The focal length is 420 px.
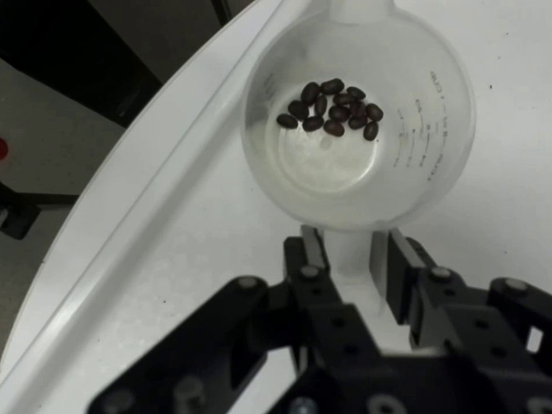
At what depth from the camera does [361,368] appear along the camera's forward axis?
8.3 centimetres

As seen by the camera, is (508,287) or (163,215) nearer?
(508,287)

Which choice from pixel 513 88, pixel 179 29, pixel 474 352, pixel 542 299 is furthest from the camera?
pixel 179 29

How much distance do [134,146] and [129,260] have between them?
0.218 ft

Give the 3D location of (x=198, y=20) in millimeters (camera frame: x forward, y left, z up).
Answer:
(1064, 197, 470)

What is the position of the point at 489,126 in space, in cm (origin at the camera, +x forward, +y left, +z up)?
(23.5, -11.7, 4.5)

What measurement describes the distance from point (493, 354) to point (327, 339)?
0.035 m

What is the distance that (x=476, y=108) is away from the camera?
0.768ft

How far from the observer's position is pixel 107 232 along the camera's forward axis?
0.243 metres

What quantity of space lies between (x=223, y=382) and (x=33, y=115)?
1180 millimetres

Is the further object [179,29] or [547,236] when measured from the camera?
[179,29]

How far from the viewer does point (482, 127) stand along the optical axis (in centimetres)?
23.4

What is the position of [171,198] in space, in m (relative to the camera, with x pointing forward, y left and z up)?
(0.232, 0.058, 0.005)

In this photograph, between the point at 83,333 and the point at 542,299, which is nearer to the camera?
the point at 542,299

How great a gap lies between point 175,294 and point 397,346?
0.422 ft

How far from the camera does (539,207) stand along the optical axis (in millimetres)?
235

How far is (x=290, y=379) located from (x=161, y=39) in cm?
102.0

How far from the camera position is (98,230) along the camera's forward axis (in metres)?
0.244

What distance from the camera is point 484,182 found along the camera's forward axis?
0.235 metres

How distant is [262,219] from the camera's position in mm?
240

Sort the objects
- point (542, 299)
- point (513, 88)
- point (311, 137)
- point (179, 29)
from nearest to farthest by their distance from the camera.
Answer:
1. point (542, 299)
2. point (311, 137)
3. point (513, 88)
4. point (179, 29)

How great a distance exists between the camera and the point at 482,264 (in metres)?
0.236

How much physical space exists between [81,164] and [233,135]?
3.139 feet
